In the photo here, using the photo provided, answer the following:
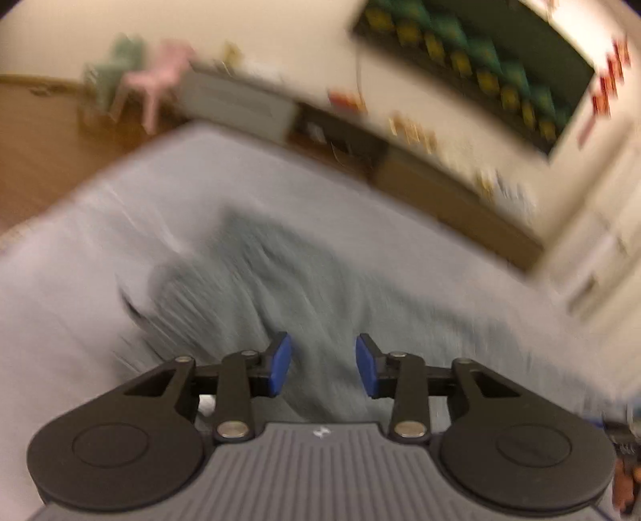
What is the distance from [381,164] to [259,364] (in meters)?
1.45

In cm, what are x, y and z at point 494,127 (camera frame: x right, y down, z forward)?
(101.6, -86.5, 140.8)

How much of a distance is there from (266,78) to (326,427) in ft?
5.80

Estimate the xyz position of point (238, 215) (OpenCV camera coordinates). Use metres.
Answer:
(-0.103, -0.072, 0.354)

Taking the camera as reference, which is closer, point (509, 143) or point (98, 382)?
point (98, 382)

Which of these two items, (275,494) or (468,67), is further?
(468,67)

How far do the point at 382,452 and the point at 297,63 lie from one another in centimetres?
182.6

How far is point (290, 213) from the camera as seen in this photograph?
0.40 meters

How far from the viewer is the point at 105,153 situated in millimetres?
1181

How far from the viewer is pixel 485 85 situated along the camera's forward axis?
1219 mm

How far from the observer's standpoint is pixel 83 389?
155 mm

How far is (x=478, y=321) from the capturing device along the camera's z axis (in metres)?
0.39

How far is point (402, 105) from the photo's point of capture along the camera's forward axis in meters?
1.46

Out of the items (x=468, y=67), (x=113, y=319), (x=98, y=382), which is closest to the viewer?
(x=98, y=382)

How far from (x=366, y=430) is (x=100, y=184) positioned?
40.9 centimetres

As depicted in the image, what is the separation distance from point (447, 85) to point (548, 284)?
1.44 metres

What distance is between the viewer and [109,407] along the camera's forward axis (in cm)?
5.9

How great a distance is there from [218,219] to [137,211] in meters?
0.10

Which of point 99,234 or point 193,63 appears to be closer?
point 99,234

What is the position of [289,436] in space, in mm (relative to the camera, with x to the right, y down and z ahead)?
(-8, 38, 62)

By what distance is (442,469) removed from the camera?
0.05 meters

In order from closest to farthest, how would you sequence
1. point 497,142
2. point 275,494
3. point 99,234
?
point 275,494 → point 99,234 → point 497,142

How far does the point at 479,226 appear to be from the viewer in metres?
1.48
